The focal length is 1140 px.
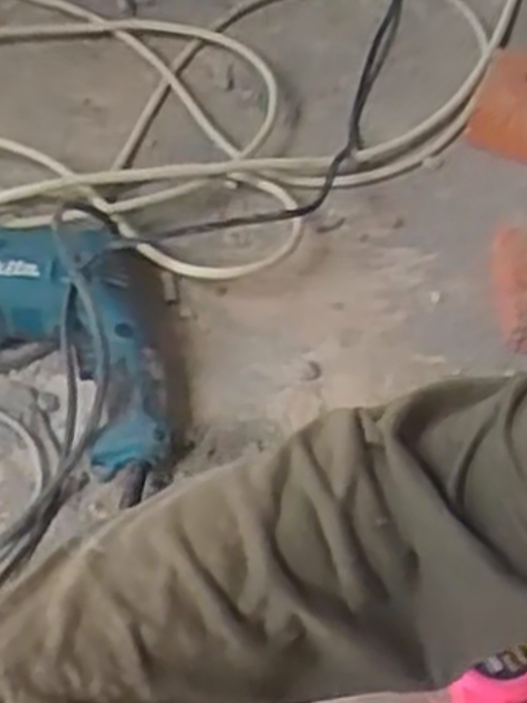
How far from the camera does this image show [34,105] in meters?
1.08

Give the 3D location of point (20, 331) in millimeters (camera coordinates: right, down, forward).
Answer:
(-185, -15, 872)

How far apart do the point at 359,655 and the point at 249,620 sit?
0.163 ft

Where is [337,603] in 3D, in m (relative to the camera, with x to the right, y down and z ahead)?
(0.027, 0.091, 0.404)

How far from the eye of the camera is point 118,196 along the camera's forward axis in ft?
3.12

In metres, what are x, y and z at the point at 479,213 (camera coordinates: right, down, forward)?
(0.190, -0.120, 1.008)

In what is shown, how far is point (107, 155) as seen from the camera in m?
1.03

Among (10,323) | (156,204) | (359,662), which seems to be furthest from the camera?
(156,204)

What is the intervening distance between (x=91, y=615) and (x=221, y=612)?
0.04 m

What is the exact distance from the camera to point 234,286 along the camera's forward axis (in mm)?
959

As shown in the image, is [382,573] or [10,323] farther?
[10,323]

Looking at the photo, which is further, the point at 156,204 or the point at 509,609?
the point at 156,204

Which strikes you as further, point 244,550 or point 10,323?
point 10,323

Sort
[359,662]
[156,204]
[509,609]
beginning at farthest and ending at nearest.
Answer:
[156,204]
[359,662]
[509,609]

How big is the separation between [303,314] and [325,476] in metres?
0.54

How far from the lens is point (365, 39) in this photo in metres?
1.14

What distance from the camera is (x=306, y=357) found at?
0.92 meters

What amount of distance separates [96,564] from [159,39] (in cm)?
79.6

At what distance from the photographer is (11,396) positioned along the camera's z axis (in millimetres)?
874

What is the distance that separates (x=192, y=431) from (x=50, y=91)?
402 mm

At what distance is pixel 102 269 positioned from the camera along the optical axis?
872 millimetres

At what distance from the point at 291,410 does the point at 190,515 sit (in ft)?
1.59

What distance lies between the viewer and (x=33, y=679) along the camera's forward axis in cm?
35.8
